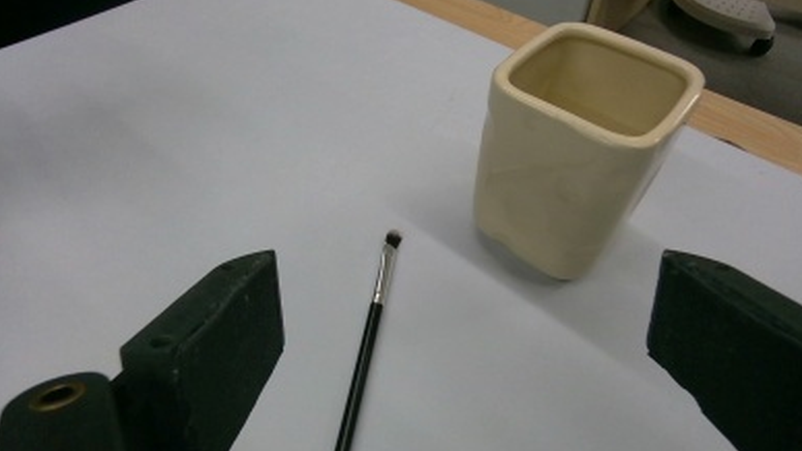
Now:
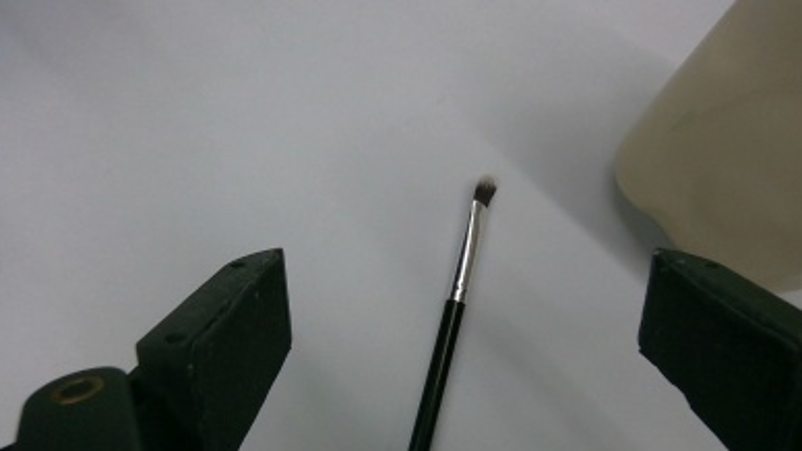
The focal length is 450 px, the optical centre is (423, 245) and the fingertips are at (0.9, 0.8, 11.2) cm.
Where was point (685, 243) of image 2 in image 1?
[519, 252]
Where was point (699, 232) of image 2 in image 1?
[523, 243]
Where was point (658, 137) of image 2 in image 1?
[482, 187]
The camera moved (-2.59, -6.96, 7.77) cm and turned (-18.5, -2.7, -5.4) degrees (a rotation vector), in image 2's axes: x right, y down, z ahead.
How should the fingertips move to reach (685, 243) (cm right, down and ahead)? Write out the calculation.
Same point in image 1: (519, 252)
Lens distortion: small
Without the rotation = (519, 252) rotated by (18.5, 2.7, 5.4) degrees = (553, 112)
Parallax in x = 553 - 685 = -132 px
Pixels from centre = 553 - 423 = 130 px
Depth = (focal length * move right - pixels from centre * move ahead) / parallax = (450 * (-2.59) - 130 * 7.77) / (-132) = (-1165.5 - 1010.1) / (-132) = -2175.6 / (-132) = 16.5 cm
Right of the camera = (x - centre x) * depth / focal length = (685 - 423) * 16.5 / 450 = 9.6 cm
Down from the camera = (y - centre y) * depth / focal length = (243 - 245) * 16.5 / 450 = -0.1 cm
From the fingertips = (right, down, depth) - fingertips = (9.6, -0.1, 16.5) - (0.9, 0.8, 11.2) = (8.7, -0.9, 5.3) cm
Between the fingers? no
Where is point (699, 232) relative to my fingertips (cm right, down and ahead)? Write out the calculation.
Same point in image 1: (523, 243)
Lens distortion: small
Without the rotation = (523, 243) rotated by (18.5, 2.7, 5.4) degrees = (558, 103)
Parallax in x = 558 - 699 = -141 px
Pixels from centre = 558 - 423 = 135 px
Depth = (focal length * move right - pixels from centre * move ahead) / parallax = (450 * (-2.59) - 135 * 7.77) / (-141) = (-1165.5 - 1048.95) / (-141) = -2214.45 / (-141) = 15.7 cm
Right of the camera = (x - centre x) * depth / focal length = (699 - 423) * 15.7 / 450 = 9.6 cm
Down from the camera = (y - centre y) * depth / focal length = (232 - 245) * 15.7 / 450 = -0.5 cm
From the fingertips = (right, down, depth) - fingertips = (9.6, -0.5, 15.7) - (0.9, 0.8, 11.2) = (8.7, -1.3, 4.5) cm
Between the fingers? no
